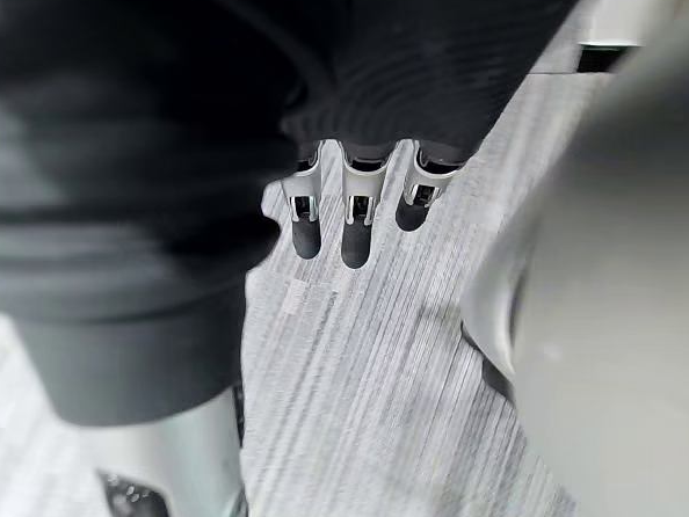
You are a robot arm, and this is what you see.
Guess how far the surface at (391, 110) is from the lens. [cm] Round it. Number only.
7
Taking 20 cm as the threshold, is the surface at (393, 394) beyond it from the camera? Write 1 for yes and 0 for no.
1
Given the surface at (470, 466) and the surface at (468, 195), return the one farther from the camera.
surface at (468, 195)
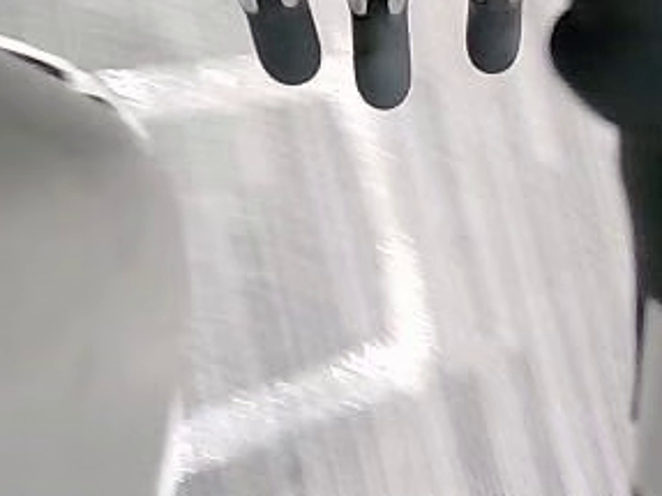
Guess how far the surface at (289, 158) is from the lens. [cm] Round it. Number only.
57
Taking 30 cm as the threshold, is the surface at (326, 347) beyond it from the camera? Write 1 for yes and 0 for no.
1
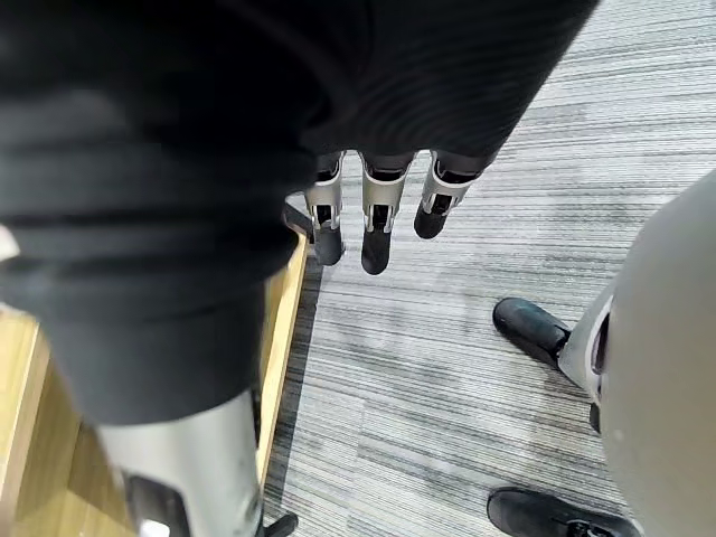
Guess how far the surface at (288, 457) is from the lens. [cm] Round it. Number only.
67
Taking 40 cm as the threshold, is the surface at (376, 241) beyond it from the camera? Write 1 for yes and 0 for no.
0
